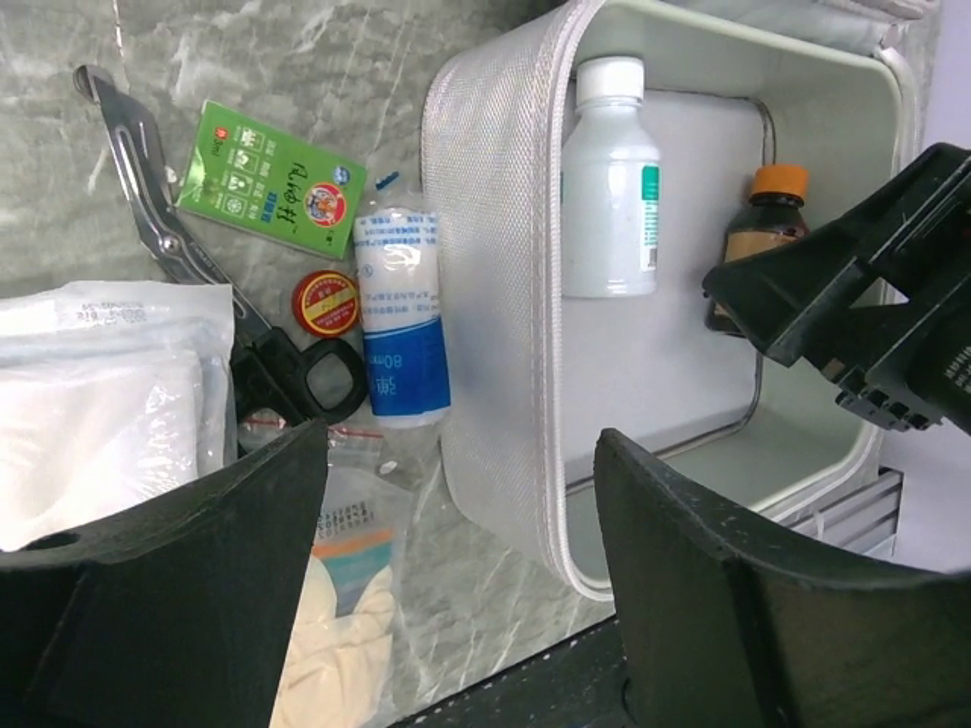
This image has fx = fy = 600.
[request] Across, is the small green box at x=261, y=181 bigger than 5 centimeters? Reply YES or NO.
[reply] NO
[request] How long is it, the small green box at x=261, y=181? Round it.
[reply] 6 centimeters
[request] Which one is closer to the lens, the orange cap at x=774, y=178 or the white bottle at x=612, y=158, in this image?
[reply] The white bottle
